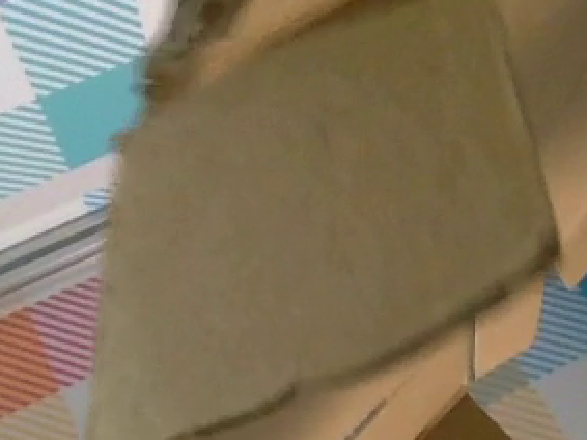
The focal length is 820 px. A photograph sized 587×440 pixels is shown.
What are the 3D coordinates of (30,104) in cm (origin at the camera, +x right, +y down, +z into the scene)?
(-19.0, -8.2, 59.8)

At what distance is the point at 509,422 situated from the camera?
64.6 centimetres

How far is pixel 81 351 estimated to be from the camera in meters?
0.688

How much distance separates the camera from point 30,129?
61.5cm

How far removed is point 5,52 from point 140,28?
0.313ft

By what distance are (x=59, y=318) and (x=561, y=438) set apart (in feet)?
1.421

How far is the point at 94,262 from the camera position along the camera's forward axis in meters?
0.726

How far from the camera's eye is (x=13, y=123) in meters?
0.602

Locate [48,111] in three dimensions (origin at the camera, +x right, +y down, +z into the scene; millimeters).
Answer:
(-181, -79, 610)

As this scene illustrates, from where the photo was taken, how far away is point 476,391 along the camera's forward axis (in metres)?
0.660

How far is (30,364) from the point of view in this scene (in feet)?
2.239

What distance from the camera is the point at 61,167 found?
2.176 ft

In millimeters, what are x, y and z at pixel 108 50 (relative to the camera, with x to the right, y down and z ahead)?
(-132, -119, 594)

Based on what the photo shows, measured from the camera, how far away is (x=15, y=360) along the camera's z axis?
68.5 centimetres

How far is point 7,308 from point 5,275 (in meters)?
0.031
